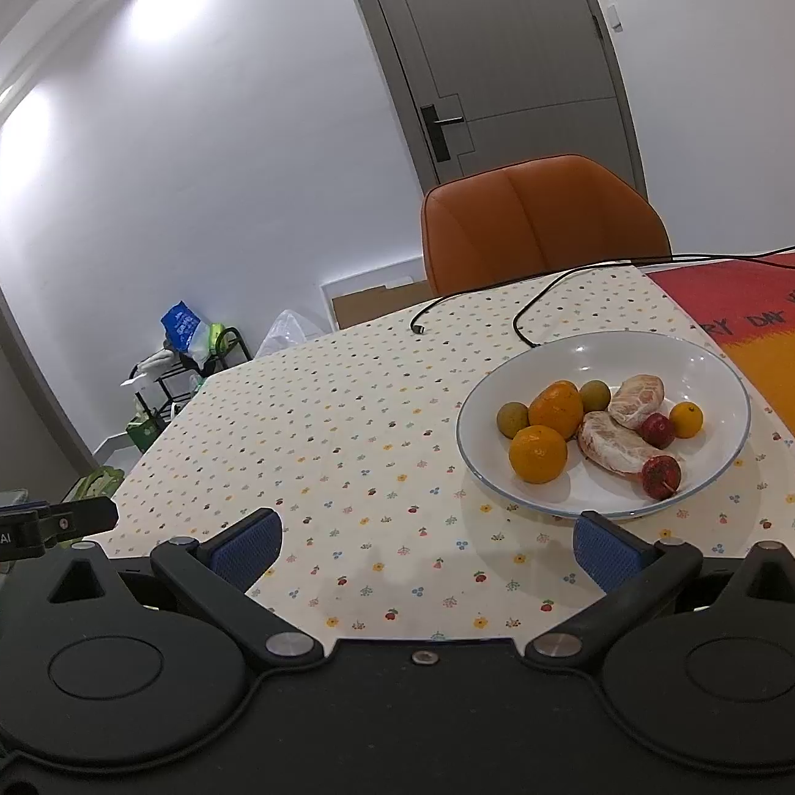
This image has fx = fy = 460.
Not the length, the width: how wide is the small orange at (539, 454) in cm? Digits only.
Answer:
3.8
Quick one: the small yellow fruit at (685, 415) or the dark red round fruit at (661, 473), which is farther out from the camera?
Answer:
small yellow fruit
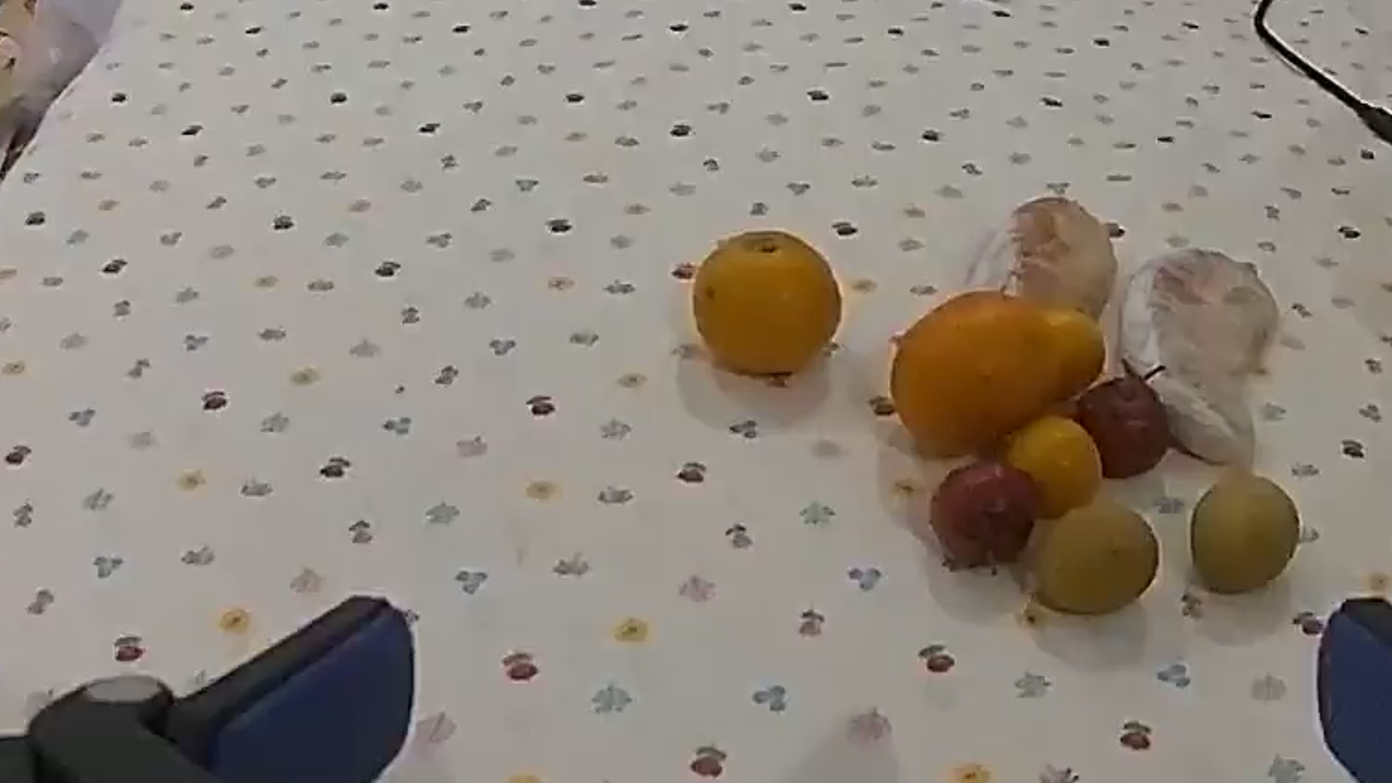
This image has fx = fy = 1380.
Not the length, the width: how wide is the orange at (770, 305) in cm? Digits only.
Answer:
3.9
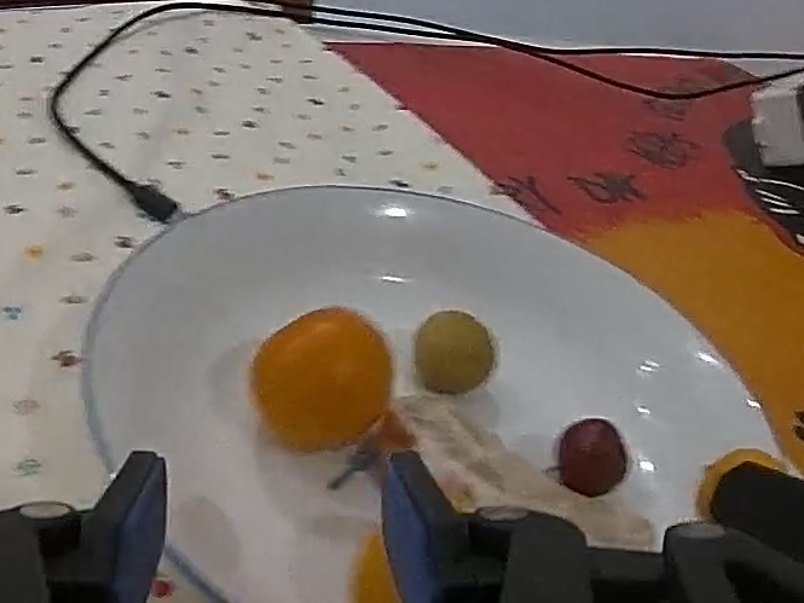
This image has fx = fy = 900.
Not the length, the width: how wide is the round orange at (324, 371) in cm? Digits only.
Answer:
4.0
